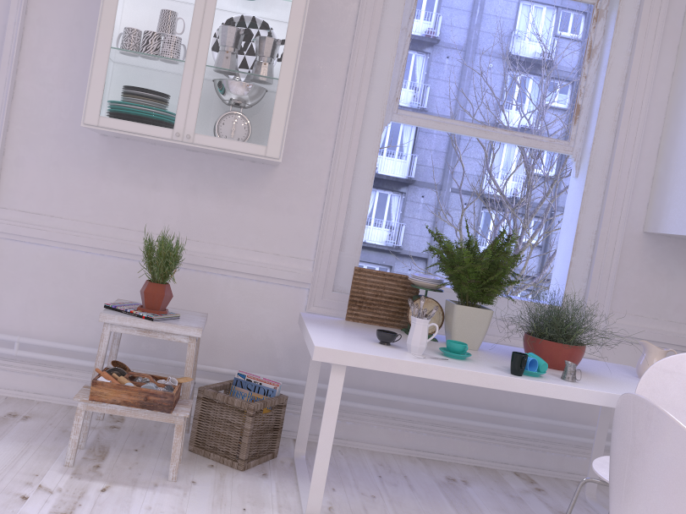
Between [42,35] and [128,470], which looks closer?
[128,470]

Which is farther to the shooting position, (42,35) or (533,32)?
(533,32)

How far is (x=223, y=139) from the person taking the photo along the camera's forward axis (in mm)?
3032

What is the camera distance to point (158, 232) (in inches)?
135

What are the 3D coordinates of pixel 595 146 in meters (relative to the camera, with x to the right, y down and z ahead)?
(1.22, -0.54, 3.68)

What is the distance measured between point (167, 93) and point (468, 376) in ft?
5.28

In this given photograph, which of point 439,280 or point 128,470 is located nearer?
point 128,470

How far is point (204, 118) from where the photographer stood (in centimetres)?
302

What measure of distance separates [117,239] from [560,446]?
2.34 meters

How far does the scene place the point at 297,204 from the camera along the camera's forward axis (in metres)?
3.49

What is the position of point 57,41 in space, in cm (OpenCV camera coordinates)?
(-128, -97, 329)

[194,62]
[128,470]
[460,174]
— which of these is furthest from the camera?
[460,174]

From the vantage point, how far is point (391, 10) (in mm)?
3504

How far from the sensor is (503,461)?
3.67 m

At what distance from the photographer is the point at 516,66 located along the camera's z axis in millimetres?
3713

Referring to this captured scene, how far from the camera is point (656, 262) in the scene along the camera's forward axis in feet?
12.2

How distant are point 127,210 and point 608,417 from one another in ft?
7.71

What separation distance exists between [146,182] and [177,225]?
241 millimetres

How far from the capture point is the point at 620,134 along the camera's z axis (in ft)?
12.0

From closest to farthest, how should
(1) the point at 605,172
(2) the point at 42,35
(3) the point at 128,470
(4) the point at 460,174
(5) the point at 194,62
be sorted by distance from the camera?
(3) the point at 128,470 < (5) the point at 194,62 < (2) the point at 42,35 < (1) the point at 605,172 < (4) the point at 460,174

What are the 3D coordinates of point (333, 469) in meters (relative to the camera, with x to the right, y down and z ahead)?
(-0.04, 0.90, 3.19)

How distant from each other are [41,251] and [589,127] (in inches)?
106

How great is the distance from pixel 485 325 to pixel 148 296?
134cm
